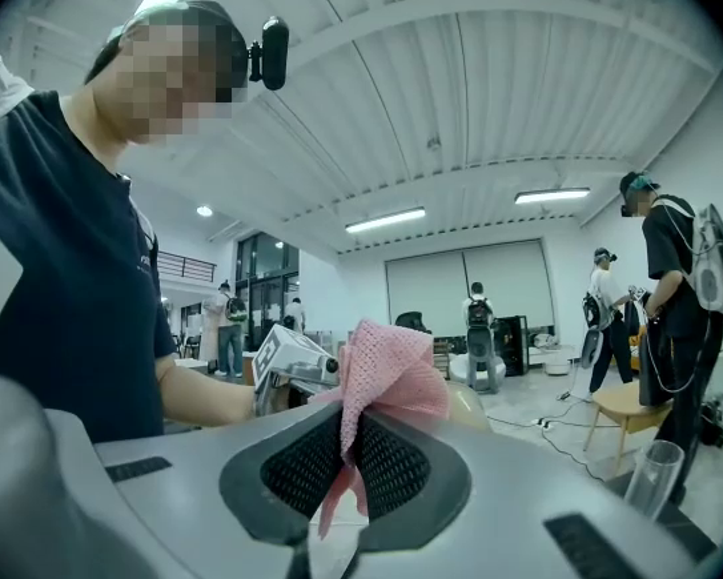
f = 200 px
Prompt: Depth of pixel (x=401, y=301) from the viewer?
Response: 14.3ft

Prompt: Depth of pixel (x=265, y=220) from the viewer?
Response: 9.5ft

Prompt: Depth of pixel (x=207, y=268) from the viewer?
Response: 22.0ft

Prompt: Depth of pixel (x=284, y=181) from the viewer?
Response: 7.5ft

